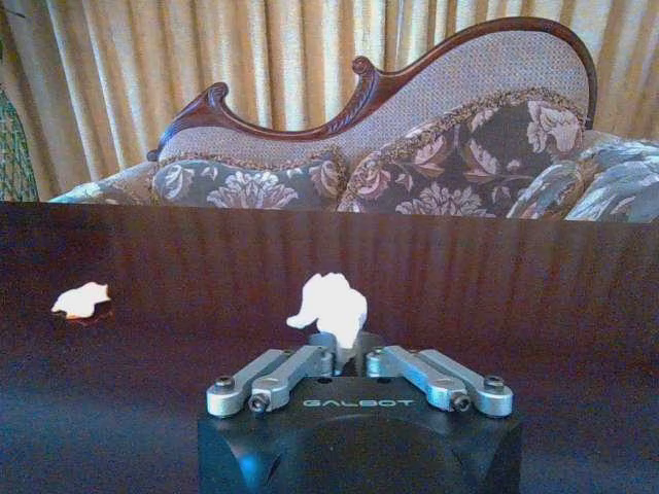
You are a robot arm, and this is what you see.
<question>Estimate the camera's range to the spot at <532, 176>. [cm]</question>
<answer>120cm</answer>
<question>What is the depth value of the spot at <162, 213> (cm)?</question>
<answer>44cm</answer>
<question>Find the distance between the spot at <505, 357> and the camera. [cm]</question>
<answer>22cm</answer>
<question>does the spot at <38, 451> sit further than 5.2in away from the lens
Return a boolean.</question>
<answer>True</answer>
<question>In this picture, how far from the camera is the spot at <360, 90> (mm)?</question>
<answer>1497mm</answer>
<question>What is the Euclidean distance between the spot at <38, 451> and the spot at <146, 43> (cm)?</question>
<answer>230cm</answer>
